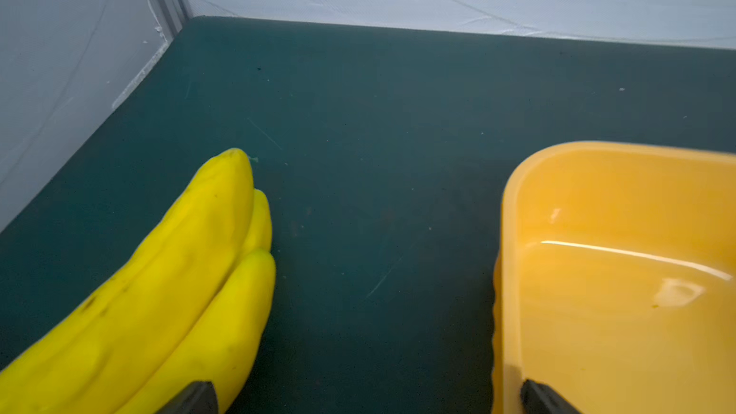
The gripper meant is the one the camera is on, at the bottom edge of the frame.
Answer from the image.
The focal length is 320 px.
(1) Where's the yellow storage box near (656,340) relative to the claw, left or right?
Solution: right
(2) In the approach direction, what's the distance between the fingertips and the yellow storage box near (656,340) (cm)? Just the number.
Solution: 5.6
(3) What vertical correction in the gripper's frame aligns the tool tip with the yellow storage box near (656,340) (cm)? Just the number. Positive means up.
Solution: -3.4
